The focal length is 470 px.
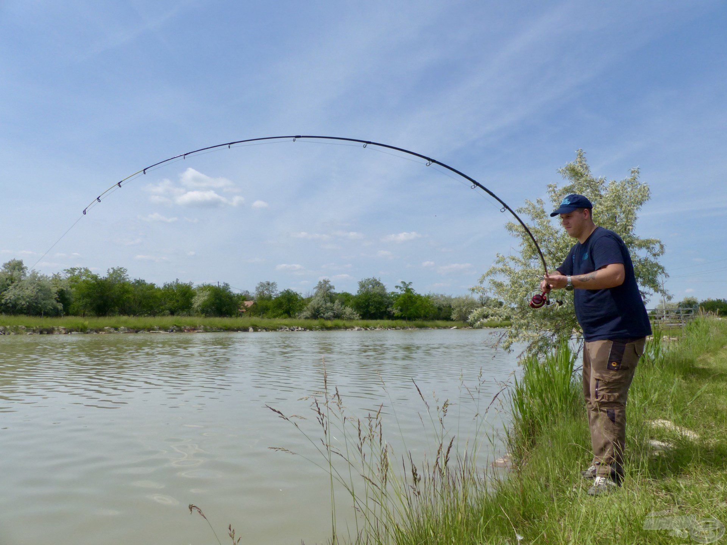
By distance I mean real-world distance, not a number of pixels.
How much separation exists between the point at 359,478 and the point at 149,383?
302 inches

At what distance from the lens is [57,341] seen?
24766 mm

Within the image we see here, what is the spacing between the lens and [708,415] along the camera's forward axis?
4691 mm

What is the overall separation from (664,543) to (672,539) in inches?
1.8

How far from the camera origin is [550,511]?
288 centimetres

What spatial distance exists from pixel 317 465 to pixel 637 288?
3.60 m

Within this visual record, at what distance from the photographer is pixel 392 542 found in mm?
3162

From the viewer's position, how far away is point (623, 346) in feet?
10.8

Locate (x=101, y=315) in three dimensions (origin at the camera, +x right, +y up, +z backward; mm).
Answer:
(-25096, -4113, -45438)

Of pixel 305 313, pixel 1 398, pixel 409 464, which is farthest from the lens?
pixel 305 313

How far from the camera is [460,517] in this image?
2623mm

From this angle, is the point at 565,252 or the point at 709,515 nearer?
the point at 709,515

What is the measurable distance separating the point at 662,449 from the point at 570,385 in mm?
2340

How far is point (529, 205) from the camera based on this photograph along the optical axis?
1002 centimetres

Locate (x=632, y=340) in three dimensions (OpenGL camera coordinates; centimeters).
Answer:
(188, -47, -331)

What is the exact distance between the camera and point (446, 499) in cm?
292

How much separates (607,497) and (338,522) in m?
2.08

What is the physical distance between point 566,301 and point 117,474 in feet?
24.3

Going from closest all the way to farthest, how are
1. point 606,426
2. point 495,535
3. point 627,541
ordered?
point 627,541 → point 495,535 → point 606,426

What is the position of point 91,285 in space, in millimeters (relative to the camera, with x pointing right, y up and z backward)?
(-25412, -1222, -44406)

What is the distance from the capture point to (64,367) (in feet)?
44.9

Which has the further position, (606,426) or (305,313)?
(305,313)

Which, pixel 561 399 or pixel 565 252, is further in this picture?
pixel 565 252
